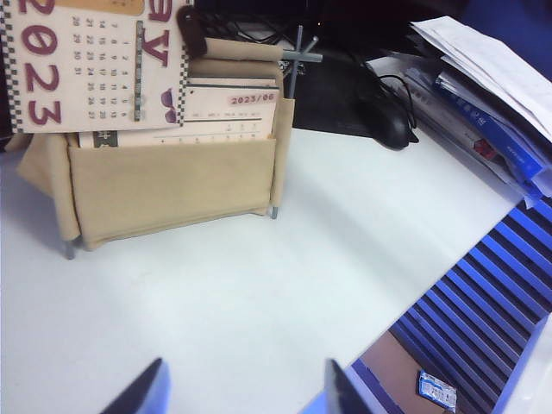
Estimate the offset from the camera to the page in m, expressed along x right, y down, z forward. -0.117, -0.092, 0.245
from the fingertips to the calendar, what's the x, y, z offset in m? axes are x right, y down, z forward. -0.061, -0.101, 0.229
